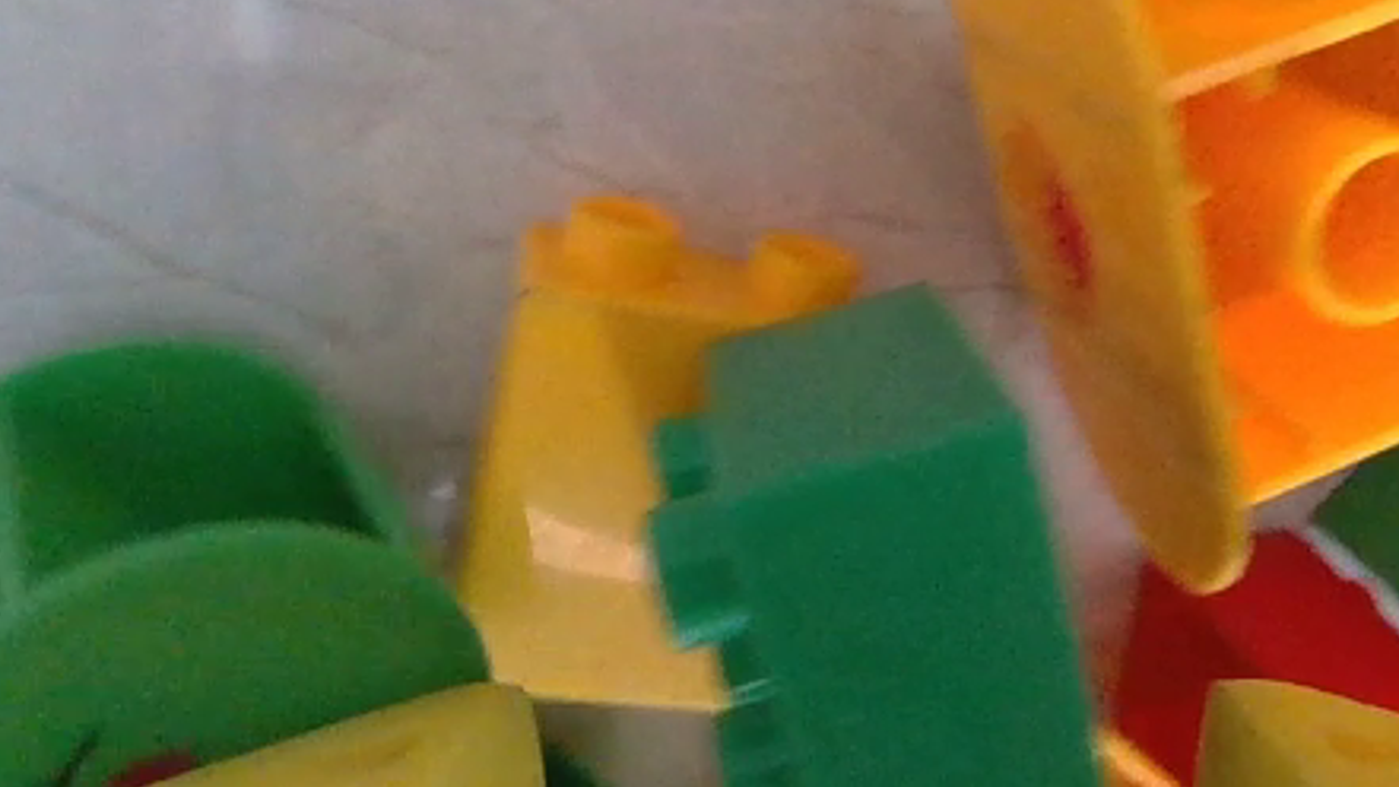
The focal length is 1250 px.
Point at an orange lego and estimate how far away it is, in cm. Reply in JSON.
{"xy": [617, 318], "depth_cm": 9.8}
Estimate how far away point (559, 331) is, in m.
0.097
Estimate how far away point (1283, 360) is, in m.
0.088
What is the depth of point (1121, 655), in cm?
14.4
